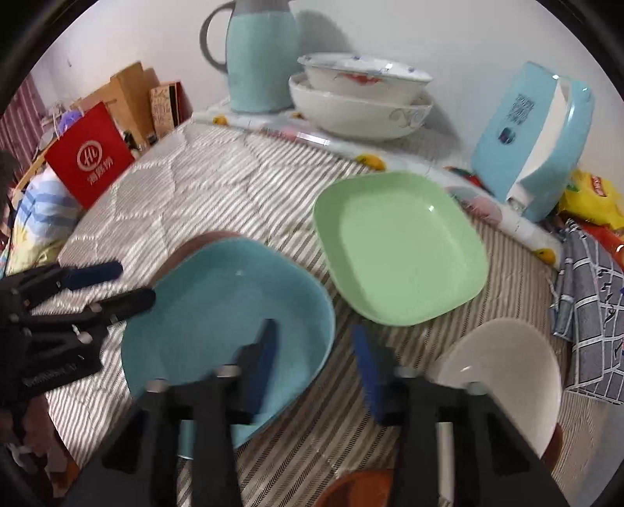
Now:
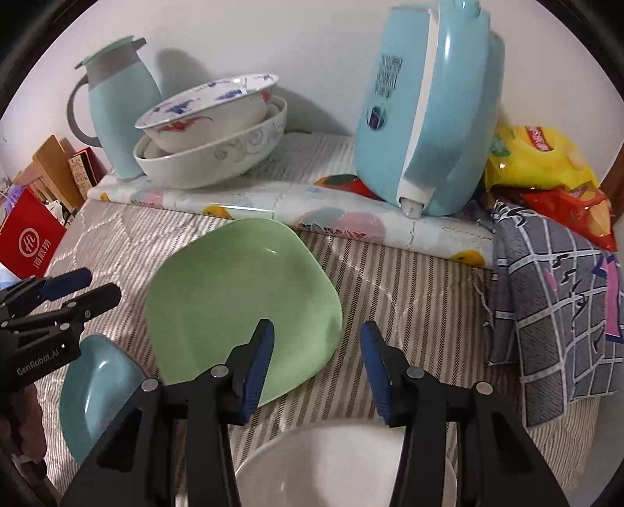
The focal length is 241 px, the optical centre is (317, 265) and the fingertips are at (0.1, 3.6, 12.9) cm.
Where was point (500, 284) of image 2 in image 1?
[567, 276]
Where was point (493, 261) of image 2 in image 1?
[561, 262]
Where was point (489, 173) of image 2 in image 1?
[562, 201]
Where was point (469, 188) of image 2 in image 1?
[549, 206]
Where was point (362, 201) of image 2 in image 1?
[483, 191]
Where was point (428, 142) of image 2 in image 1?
[549, 166]
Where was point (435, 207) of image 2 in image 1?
[528, 213]
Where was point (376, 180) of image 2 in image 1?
[491, 180]
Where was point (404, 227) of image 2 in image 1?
[513, 218]
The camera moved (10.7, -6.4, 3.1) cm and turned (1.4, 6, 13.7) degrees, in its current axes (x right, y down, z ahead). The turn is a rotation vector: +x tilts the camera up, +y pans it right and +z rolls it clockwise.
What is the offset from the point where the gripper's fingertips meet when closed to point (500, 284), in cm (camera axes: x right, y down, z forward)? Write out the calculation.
Match in image 1: (567, 276)
Lens distortion: too large to triangulate
Depth by eye ≈ 15.5 cm
Right of the camera ≈ 15.1 cm
Down from the camera ≈ 1.6 cm
Offset = (right, down, depth) - fingertips = (15.1, 1.6, 15.5) - (0.1, 3.6, 12.9) = (15.0, -2.0, 2.6) cm
Between the fingers? no
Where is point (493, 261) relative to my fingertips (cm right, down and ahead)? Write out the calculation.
Match in image 1: (561, 262)
Lens distortion: too large to triangulate
Depth by eye ≈ 17.3 cm
Right of the camera ≈ 15.8 cm
Down from the camera ≈ -0.3 cm
Offset = (right, down, depth) - fingertips = (15.8, -0.3, 17.3) - (0.1, 3.6, 12.9) = (15.7, -3.9, 4.4) cm
Between the fingers? no
